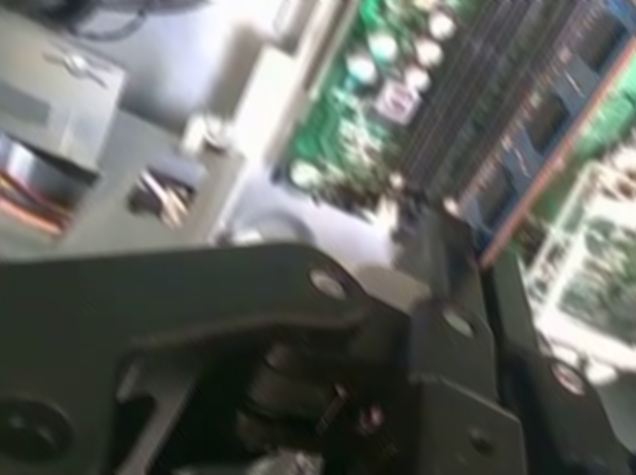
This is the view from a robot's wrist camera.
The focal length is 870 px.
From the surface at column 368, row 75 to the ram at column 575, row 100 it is 5.5 inches.
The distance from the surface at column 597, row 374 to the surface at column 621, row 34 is 7.2 inches.
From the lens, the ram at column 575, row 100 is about 5.5 inches away.
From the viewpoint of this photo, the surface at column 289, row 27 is 11.5 inches away.
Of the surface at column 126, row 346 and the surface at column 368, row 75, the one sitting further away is the surface at column 368, row 75.
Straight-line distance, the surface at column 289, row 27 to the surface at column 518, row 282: 6.8 inches.
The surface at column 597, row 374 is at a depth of 11.5 inches.
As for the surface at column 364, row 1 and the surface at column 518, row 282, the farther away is the surface at column 364, row 1.
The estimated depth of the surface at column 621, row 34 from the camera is 5.3 inches.
